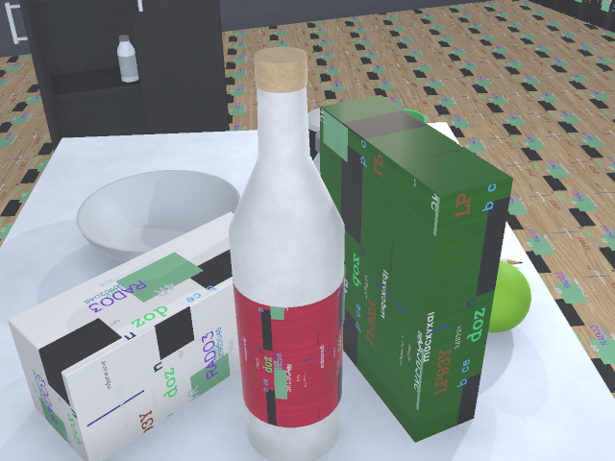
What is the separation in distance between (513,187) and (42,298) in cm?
177.1

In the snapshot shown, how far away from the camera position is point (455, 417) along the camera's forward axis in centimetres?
53.6

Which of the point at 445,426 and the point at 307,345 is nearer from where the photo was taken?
the point at 307,345

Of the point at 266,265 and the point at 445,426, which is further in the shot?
the point at 445,426

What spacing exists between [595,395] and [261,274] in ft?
1.062

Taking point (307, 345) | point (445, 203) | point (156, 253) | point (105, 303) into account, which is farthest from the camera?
point (156, 253)

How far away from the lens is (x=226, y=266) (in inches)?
22.44

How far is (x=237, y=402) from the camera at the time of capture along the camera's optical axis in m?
0.568

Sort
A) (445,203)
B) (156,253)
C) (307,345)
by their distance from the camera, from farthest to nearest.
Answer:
(156,253)
(307,345)
(445,203)

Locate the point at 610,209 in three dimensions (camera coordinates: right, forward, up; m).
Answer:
(0.913, 2.062, 0.062)

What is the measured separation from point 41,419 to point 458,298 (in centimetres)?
34.8

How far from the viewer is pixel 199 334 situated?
54.5 cm

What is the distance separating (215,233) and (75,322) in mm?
152

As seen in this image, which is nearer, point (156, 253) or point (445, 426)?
point (445, 426)

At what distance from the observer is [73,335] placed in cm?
49.8

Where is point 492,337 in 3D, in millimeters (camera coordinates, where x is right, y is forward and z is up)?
(171, 632, -99)

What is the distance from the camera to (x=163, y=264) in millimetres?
574

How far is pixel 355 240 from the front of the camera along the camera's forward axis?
539 millimetres

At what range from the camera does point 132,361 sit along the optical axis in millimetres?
503

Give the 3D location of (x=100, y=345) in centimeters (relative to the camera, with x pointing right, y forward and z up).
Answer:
(-14.8, 48.9, -8.2)

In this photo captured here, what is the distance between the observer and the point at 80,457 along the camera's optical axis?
52.3 centimetres

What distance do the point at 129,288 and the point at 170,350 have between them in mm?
61

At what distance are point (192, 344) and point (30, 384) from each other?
5.27 inches
